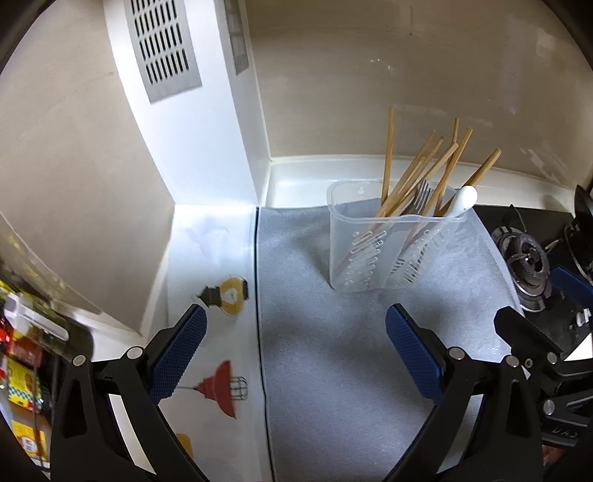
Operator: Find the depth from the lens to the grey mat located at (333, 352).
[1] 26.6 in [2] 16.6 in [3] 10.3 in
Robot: [3]
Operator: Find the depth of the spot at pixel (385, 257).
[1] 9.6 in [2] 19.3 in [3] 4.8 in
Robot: [1]
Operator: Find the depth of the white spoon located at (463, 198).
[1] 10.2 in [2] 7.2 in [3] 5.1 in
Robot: [2]
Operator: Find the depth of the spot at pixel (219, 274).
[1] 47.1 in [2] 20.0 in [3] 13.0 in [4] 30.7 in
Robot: [3]
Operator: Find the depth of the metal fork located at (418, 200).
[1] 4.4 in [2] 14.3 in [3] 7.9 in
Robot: [3]
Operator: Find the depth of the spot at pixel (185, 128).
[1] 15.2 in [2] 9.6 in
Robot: [2]
